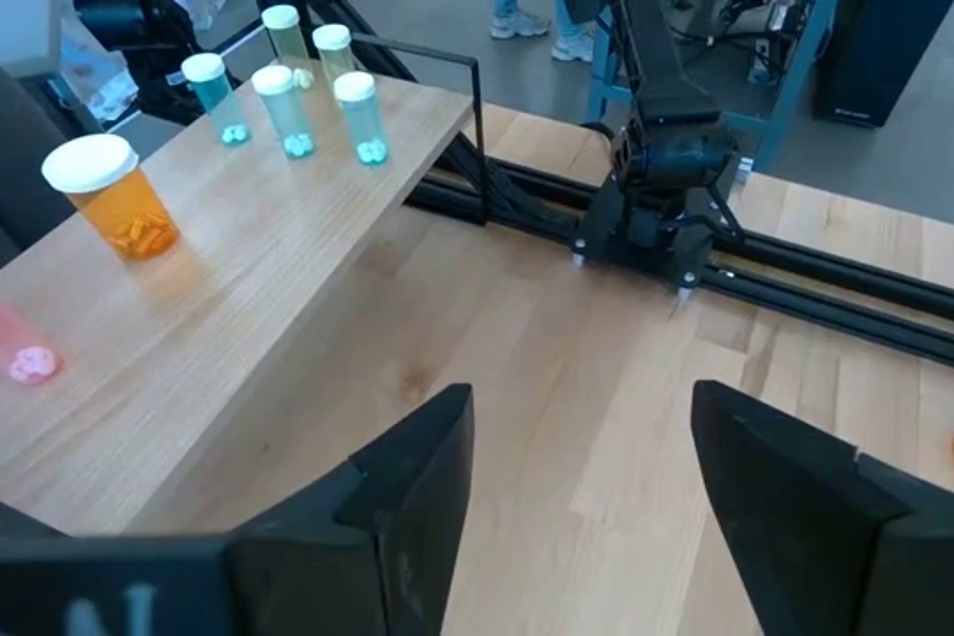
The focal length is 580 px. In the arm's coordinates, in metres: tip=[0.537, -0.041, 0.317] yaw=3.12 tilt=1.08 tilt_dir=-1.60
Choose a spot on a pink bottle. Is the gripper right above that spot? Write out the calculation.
Pink bottle: at (11, 345)
Spot straight below the gripper: below the picture
Gap right in the picture ≈ -0.277 m
Gap up in the picture ≈ 0.119 m
Picture right, in the arm's axes = (cos(yaw), sin(yaw)) = (cos(3.12), sin(3.12)) = (-1.000, 0.022)
Picture up, in the arm's axes = (-sin(yaw), cos(yaw)) = (-0.022, -1.000)
Move = gap right × picture right + gap up × picture up = -0.277 × (-1.000, 0.022) + 0.119 × (-0.022, -1.000) = (0.274, -0.125) m
Goal = tip + move = (0.537, -0.041) + (0.274, -0.125) = (0.811, -0.166) m
Distance to move = √(0.274² + (-0.125)²) = 0.301 m
Lined up (within 0.02 m)? 0.301 ≥ 0.02, so no
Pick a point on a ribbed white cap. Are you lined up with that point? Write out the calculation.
Ribbed white cap: at (274, 80)
Spot straight below the gripper: below the picture
Gap right in the picture ≈ -0.193 m
Gap up in the picture ≈ 0.323 m
Picture right, in the arm's axes = (cos(yaw), sin(yaw)) = (cos(3.12), sin(3.12)) = (-1.000, 0.022)
Picture up, in the arm's axes = (-sin(yaw), cos(yaw)) = (-0.022, -1.000)
Move = gap right × picture right + gap up × picture up = -0.193 × (-1.000, 0.022) + 0.323 × (-0.022, -1.000) = (0.186, -0.327) m
Goal = tip + move = (0.537, -0.041) + (0.186, -0.327) = (0.723, -0.368) m
Distance to move = √(0.186² + (-0.327)²) = 0.376 m
Lined up (within 0.02 m)? 0.376 ≥ 0.02, so no
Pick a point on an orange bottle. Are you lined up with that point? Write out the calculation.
Orange bottle: at (89, 168)
Spot straight below the gripper: below the picture
Gap right in the picture ≈ -0.264 m
Gap up in the picture ≈ 0.213 m
Picture right, in the arm's axes = (cos(yaw), sin(yaw)) = (cos(3.12), sin(3.12)) = (-1.000, 0.022)
Picture up, in the arm's axes = (-sin(yaw), cos(yaw)) = (-0.022, -1.000)
Move = gap right × picture right + gap up × picture up = -0.264 × (-1.000, 0.022) + 0.213 × (-0.022, -1.000) = (0.259, -0.219) m
Goal = tip + move = (0.537, -0.041) + (0.259, -0.219) = (0.796, -0.260) m
Distance to move = √(0.259² + (-0.219)²) = 0.339 m
Lined up (within 0.02 m)? 0.339 ≥ 0.02, so no
